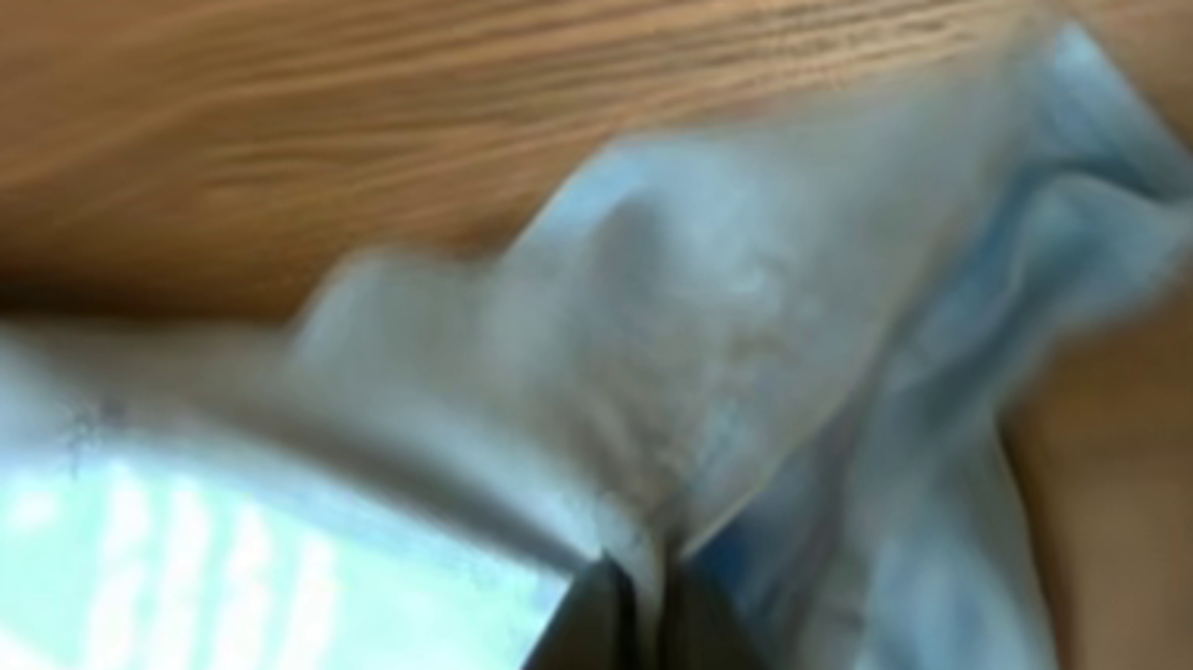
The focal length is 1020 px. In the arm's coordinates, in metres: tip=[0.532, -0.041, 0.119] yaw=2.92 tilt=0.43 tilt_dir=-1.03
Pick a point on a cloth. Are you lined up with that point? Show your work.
Cloth: at (762, 305)
Going straight down, the gripper lands at: (823, 361)
Gap right in the image ≈ -0.014 m
Gap up in the image ≈ 0.010 m
Image right, in the arm's axes = (cos(yaw), sin(yaw)) = (cos(2.92), sin(2.92)) = (-0.976, 0.220)
Image up, in the arm's axes = (-sin(yaw), cos(yaw)) = (-0.220, -0.976)
Move = gap right × image right + gap up × image up = -0.014 × (-0.976, 0.220) + 0.010 × (-0.220, -0.976) = (0.011, -0.013) m
Target = tip + move = (0.532, -0.041) + (0.011, -0.013) = (0.543, -0.054) m
Distance to move = √(0.011² + (-0.013)²) = 0.017 m
Lined up (within 0.02 m)? 0.017 < 0.02, so yes
